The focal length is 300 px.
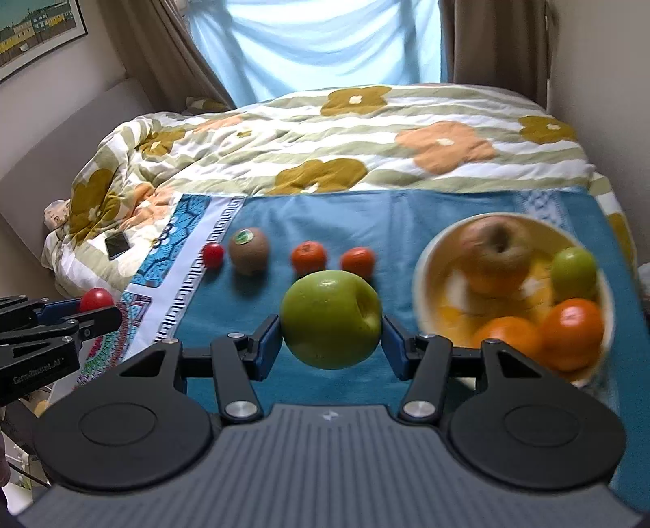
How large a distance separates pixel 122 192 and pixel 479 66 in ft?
5.217

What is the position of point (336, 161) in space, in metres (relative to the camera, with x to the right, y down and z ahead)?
(0.021, -0.243, 0.814)

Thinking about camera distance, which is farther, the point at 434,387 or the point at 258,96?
the point at 258,96

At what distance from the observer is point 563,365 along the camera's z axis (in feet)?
0.568

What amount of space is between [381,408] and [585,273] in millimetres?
264

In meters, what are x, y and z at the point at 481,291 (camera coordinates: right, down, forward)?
(0.134, 0.037, 0.241)

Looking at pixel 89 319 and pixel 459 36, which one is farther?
pixel 459 36

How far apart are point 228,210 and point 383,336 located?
379 mm

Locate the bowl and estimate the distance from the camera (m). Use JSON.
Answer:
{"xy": [423, 260], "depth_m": 0.269}

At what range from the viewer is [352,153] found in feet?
2.727

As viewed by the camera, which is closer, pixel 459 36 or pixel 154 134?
pixel 459 36

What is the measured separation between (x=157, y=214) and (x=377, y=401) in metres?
0.912

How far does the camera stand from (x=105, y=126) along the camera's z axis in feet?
3.676

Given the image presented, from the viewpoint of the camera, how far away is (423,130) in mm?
855

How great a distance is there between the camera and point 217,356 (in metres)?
0.083

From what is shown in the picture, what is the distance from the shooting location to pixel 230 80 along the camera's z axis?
59.00 inches

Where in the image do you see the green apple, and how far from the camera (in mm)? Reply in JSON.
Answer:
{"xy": [331, 319], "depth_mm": 120}

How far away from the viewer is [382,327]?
12.6cm

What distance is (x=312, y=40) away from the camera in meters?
1.288
